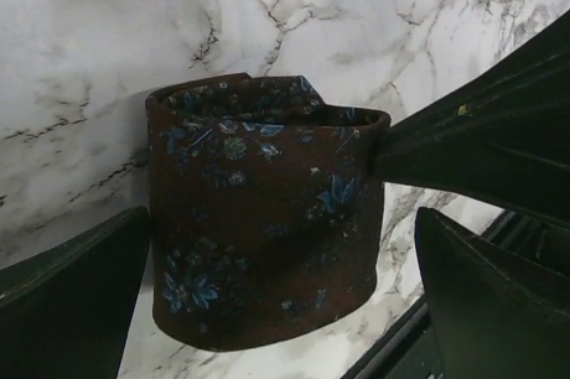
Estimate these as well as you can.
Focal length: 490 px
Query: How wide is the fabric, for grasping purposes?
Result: 7.7cm
